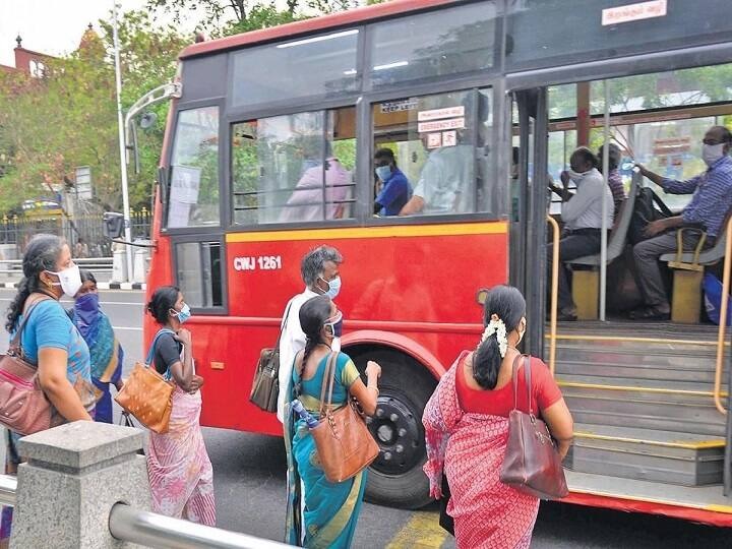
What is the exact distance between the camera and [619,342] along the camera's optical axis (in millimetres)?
3969

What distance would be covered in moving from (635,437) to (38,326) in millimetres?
3165

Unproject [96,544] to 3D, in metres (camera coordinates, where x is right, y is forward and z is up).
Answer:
(-0.91, 2.10, -0.91)

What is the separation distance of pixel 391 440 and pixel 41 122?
23.4 meters

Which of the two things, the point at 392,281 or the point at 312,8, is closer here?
the point at 392,281

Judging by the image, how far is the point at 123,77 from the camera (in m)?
21.3

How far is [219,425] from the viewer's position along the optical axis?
4.64 meters

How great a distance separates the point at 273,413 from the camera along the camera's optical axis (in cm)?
389

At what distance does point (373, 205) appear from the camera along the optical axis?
406cm

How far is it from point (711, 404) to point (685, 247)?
150cm

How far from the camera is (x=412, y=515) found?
4023mm

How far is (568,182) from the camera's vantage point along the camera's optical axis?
5668 mm

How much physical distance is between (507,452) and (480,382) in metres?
0.27

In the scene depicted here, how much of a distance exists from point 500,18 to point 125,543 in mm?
3281

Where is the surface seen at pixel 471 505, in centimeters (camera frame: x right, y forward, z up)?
(42, 249, -92)

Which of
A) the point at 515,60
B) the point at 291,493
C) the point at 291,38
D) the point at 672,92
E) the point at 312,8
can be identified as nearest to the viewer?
the point at 291,493

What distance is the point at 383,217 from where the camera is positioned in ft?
13.2

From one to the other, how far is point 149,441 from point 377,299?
5.21ft

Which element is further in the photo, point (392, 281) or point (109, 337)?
point (109, 337)

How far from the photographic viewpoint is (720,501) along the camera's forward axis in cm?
314

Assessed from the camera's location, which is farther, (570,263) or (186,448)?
(570,263)

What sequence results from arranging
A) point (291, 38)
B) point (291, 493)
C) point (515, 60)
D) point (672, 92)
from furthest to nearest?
point (672, 92)
point (291, 38)
point (515, 60)
point (291, 493)

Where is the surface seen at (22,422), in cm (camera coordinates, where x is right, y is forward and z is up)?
(-153, 279, -66)
